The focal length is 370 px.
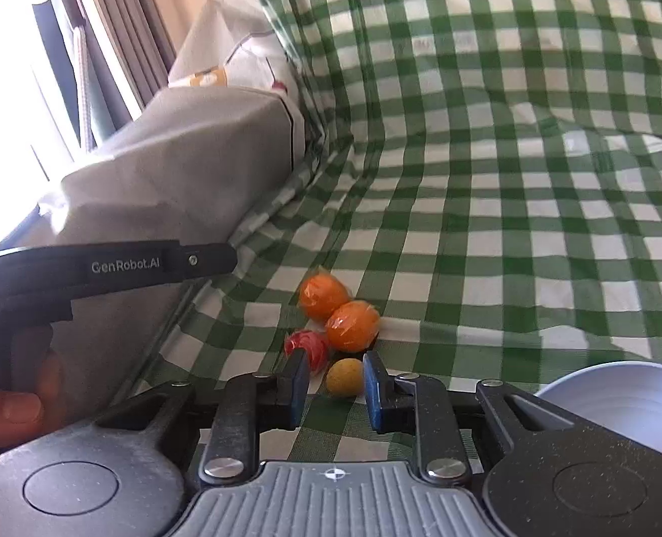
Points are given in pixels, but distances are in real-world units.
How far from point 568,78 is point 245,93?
43.6cm

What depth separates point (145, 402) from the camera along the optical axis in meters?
0.078

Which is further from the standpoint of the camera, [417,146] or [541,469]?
[417,146]

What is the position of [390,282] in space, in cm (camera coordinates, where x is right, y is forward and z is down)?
(5.2, 33.0, 1.2)

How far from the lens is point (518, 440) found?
61mm

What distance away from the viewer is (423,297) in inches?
12.07

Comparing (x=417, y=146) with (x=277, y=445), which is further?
(x=417, y=146)

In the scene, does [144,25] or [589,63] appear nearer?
[589,63]

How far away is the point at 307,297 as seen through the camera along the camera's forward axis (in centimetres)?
29.8

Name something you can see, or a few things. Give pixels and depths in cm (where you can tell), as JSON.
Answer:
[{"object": "green checked cloth", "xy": [516, 235], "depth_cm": 32.8}, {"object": "red fruit", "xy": [307, 346]}, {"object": "small yellow fruit", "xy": [344, 377], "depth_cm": 24.3}, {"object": "pale blue bowl", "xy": [632, 401], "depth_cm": 16.8}]

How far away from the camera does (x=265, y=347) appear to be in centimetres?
30.6

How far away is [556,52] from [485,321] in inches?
15.91

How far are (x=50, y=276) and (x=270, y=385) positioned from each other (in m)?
0.087

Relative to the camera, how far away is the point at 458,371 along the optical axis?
0.243 m

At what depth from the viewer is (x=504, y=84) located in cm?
44.1

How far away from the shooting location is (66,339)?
23.7 cm

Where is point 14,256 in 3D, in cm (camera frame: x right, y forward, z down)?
(-10.8, 9.5, -0.4)
